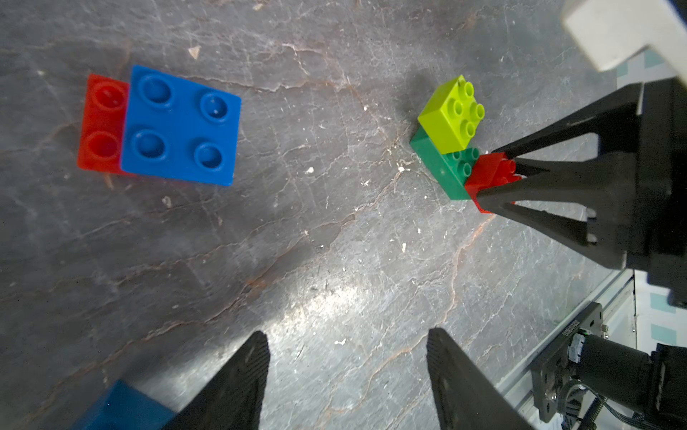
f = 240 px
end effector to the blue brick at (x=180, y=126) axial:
0.8 inches.
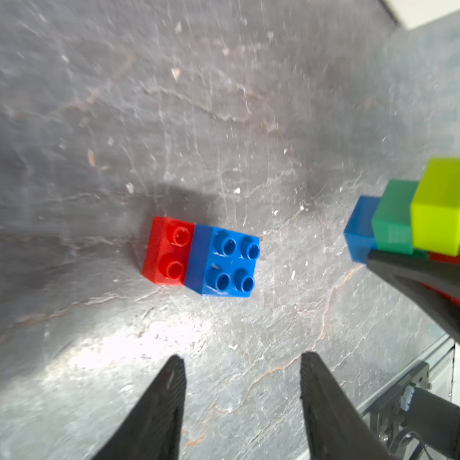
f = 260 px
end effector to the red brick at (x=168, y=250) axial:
1.9 inches.
